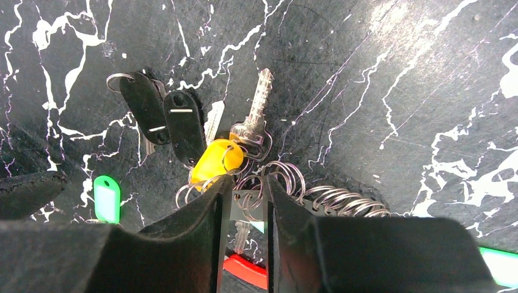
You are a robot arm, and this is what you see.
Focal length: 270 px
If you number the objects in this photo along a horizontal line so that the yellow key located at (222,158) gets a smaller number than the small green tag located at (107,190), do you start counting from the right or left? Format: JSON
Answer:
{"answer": "right"}
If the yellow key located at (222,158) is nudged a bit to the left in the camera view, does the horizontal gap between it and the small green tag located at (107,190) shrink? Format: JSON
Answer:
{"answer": "yes"}
